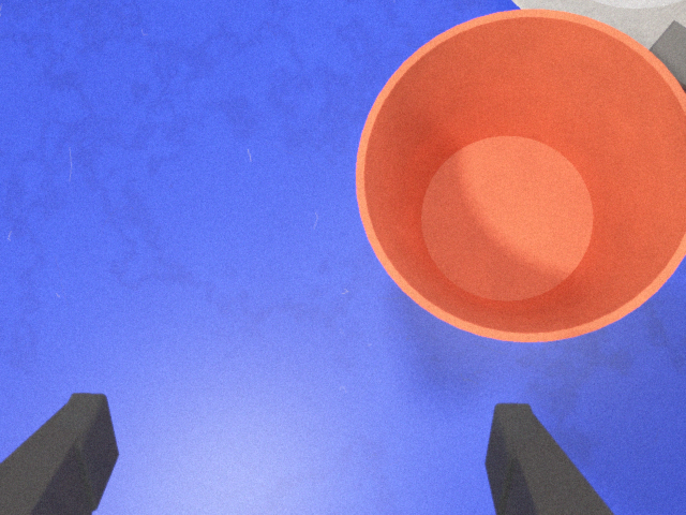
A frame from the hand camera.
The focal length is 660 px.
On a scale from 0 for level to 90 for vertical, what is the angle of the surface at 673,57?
0°
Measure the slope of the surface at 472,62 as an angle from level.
81°
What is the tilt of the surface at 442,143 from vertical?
11°
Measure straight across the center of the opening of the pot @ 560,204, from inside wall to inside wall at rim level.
10.3 cm
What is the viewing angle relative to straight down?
12°
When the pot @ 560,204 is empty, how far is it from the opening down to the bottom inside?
8.4 cm
